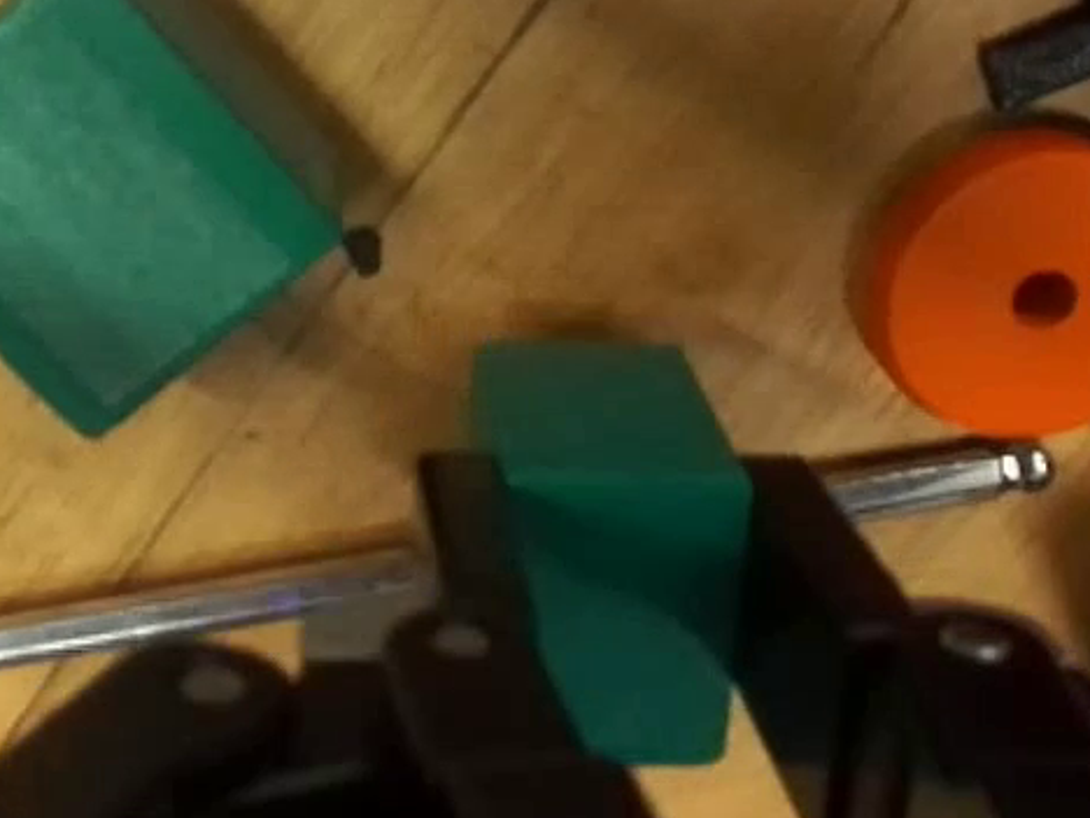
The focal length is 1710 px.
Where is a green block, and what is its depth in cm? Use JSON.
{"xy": [623, 558], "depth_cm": 16.5}
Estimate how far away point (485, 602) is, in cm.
13.7
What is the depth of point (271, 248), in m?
0.17
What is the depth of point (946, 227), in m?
0.19
